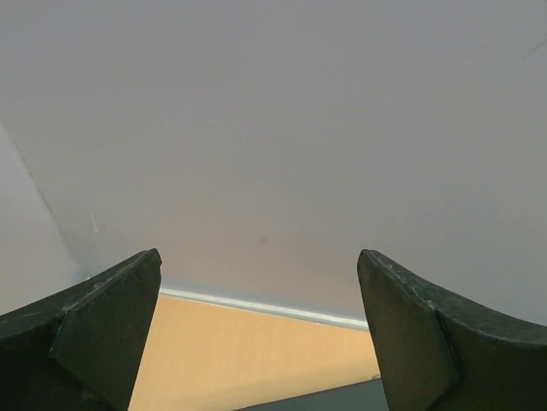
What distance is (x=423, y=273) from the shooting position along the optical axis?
370 mm

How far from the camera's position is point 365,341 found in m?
0.45

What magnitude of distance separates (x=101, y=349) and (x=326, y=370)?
1.214ft

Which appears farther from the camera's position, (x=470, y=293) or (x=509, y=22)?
(x=470, y=293)

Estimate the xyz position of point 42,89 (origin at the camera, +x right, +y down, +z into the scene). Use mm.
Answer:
(-162, -81, 268)

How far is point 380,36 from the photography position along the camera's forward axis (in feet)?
0.69

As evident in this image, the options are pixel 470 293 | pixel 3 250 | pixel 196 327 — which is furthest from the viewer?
pixel 196 327

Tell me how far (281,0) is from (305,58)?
34 millimetres

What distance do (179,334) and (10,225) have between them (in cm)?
20.2

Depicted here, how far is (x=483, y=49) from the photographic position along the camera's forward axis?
20.8cm

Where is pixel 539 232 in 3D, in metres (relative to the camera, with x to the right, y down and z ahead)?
(0.215, 0.022, 0.306)

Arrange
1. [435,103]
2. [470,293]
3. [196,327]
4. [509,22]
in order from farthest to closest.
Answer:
[196,327]
[470,293]
[435,103]
[509,22]

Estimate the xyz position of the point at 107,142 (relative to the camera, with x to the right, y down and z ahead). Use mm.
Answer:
(-129, -49, 298)

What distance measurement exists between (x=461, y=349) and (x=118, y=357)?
0.300 feet

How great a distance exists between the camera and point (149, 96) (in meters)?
0.26

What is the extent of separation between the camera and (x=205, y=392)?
39.1cm

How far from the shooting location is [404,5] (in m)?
0.20

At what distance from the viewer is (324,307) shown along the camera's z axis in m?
0.45

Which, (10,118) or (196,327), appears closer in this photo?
(10,118)

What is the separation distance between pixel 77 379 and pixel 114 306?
23 millimetres

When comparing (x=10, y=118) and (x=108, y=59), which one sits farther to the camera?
(x=10, y=118)

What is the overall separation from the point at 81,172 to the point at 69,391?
28.0 centimetres

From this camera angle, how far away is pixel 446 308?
8.5 cm
